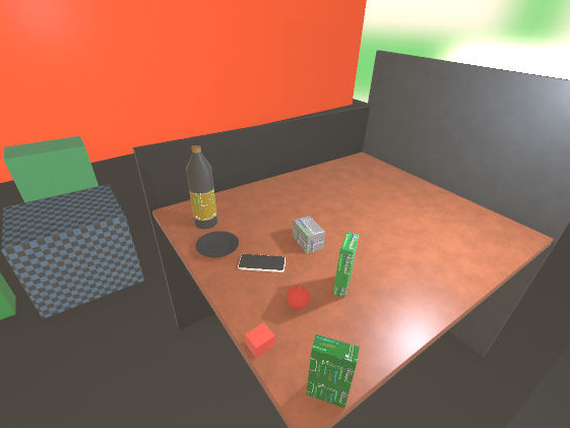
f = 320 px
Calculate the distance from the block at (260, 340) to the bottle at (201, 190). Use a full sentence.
The vector from the block at (260, 340) to the bottle at (201, 190) has a length of 0.579 m.

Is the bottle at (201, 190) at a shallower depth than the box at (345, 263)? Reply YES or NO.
NO

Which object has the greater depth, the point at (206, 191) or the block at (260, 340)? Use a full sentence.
Of the pair the point at (206, 191) and the block at (260, 340), the one farther out is the point at (206, 191).

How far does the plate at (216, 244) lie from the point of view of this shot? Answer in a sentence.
The camera's distance to the plate at (216, 244) comes out to 1.138 m.

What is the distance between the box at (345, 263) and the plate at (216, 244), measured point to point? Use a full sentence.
The distance of the box at (345, 263) from the plate at (216, 244) is about 0.486 m.

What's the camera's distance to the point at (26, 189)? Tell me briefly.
The point at (26, 189) is at a depth of 2.237 m.

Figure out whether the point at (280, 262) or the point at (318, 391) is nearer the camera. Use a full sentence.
Of the point at (318, 391) and the point at (280, 262), nearest the camera position is the point at (318, 391).

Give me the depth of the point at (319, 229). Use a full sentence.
Along the camera's viewing axis, the point at (319, 229) is 1.112 m out.

